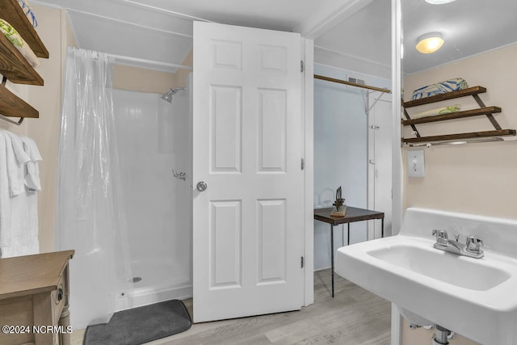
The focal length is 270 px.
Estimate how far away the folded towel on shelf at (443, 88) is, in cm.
121.9
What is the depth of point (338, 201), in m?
2.512
